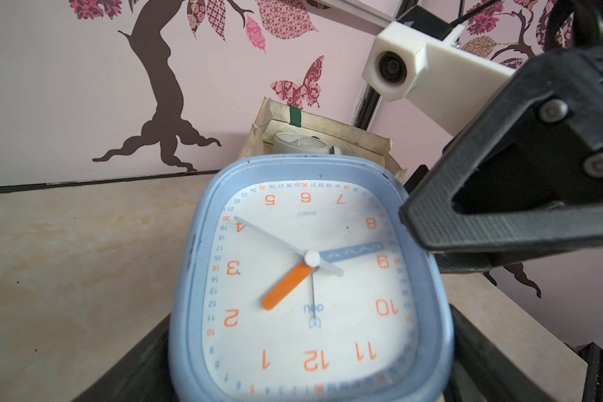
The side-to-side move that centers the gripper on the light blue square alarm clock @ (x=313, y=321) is 0.2 centimetres to the right.
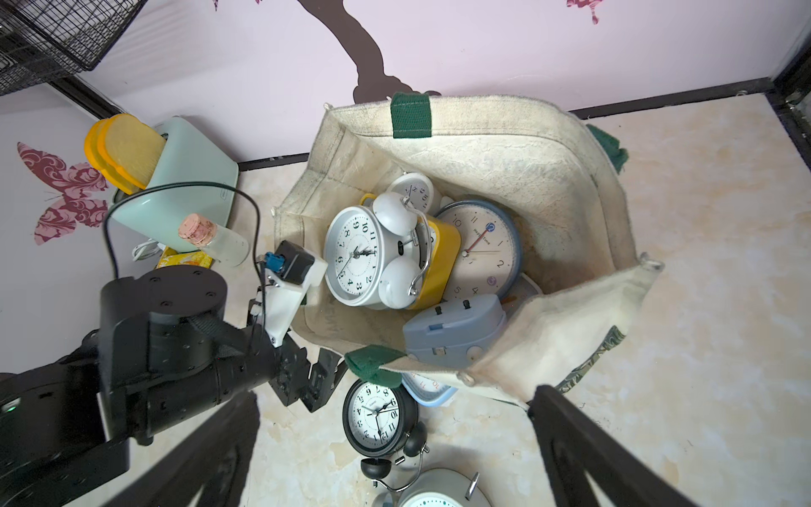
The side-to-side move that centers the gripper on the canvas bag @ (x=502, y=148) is 9.6 centimetres to the right.
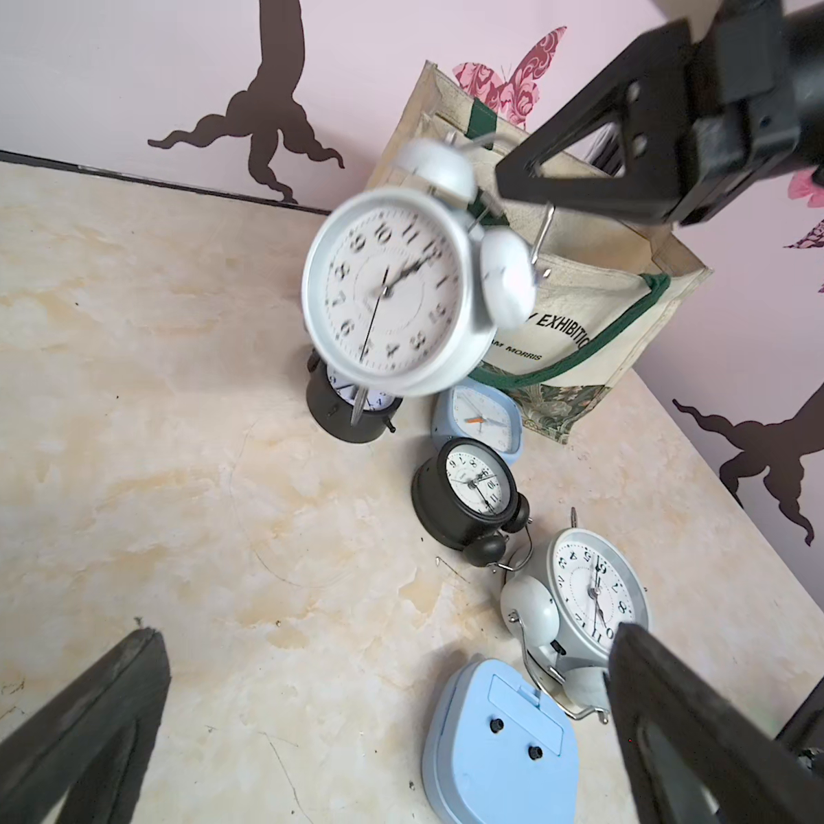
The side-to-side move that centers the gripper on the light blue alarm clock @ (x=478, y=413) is 10.4 centimetres to the right.
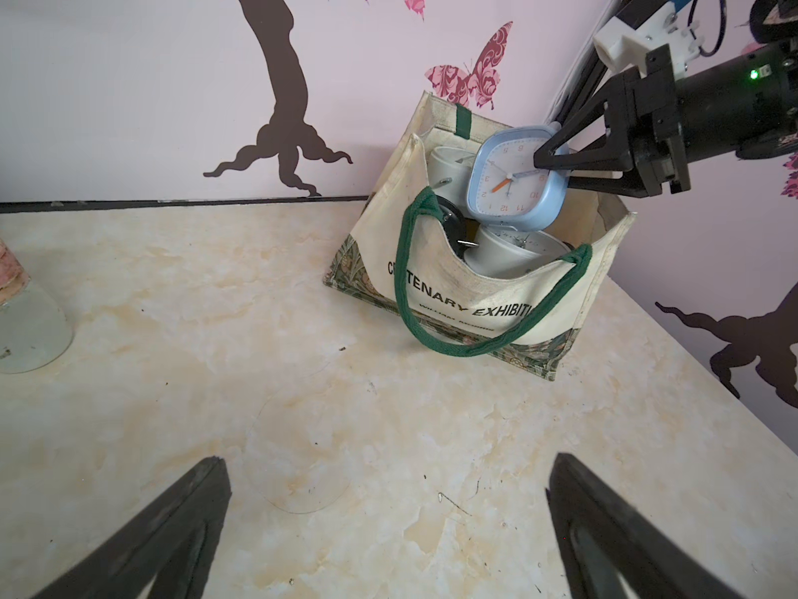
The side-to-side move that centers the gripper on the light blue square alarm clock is 13.1 centimetres to the right.
